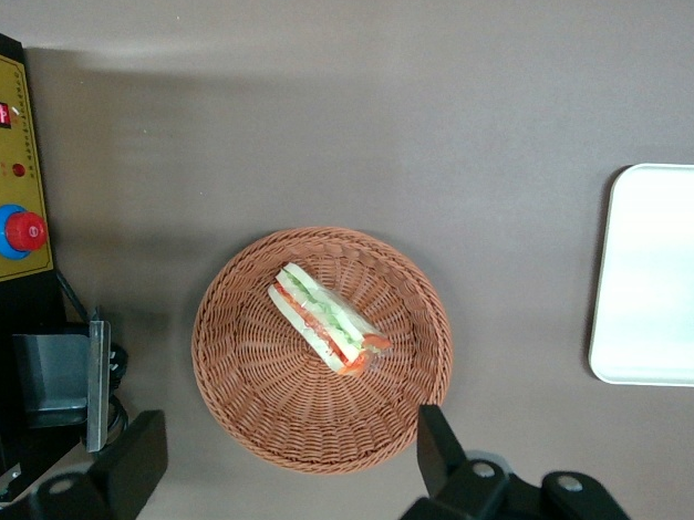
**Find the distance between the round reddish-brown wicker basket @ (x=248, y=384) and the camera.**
53.2 centimetres

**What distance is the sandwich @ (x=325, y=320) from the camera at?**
42.4 centimetres

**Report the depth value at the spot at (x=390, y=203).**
50.5 centimetres

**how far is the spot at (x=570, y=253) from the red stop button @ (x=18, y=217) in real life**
61.4 centimetres

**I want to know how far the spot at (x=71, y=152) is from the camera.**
50.8 centimetres

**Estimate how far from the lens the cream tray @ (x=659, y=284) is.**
50.7 centimetres

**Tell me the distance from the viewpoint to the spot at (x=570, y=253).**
50.8 centimetres

